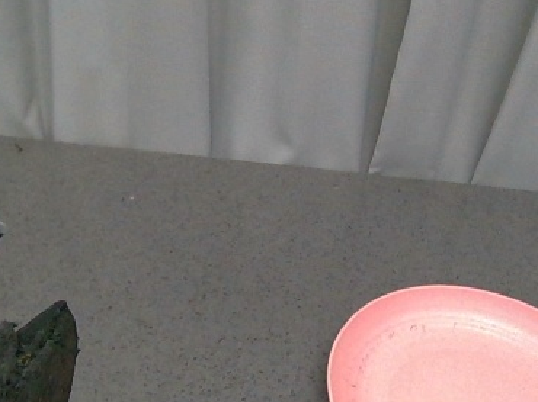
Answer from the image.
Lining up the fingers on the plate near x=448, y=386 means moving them 13.5cm to the right and 26.6cm down.
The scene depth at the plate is 43.8cm.
